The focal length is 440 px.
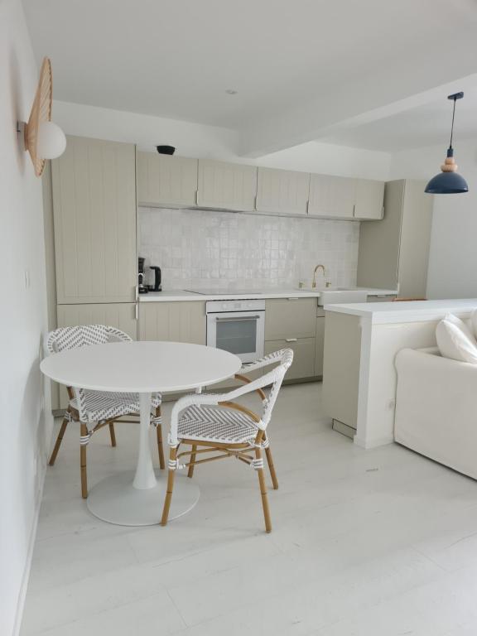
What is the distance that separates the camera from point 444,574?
72.6 inches

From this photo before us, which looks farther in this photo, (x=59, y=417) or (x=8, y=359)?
(x=59, y=417)

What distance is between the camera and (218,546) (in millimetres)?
1984

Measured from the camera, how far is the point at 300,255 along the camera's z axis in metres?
5.05

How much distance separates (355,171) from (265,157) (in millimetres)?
1241

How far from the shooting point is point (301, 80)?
3078 mm

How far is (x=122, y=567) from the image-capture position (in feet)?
6.02

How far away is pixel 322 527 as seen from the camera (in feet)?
7.05

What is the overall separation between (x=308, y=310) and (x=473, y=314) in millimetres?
1568

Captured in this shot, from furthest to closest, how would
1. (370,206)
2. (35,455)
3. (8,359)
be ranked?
(370,206) > (35,455) > (8,359)

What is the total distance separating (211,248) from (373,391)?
226cm

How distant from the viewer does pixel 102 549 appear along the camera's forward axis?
194 centimetres

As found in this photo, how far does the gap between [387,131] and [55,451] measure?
4088 millimetres

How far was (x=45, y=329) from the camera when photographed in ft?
9.99

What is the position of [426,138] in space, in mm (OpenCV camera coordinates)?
(1971, -1884, 4664)

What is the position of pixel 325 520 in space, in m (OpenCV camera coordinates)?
(0.43, 1.00, 2.20)

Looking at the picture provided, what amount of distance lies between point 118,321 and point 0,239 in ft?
7.13

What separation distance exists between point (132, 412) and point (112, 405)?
0.46ft

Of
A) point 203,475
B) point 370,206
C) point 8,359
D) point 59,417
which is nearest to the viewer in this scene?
point 8,359

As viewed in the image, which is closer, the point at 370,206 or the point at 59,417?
the point at 59,417

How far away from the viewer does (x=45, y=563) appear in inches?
72.6

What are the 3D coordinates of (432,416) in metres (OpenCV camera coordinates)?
(1.25, 0.63, 2.86)

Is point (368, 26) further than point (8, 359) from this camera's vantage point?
Yes
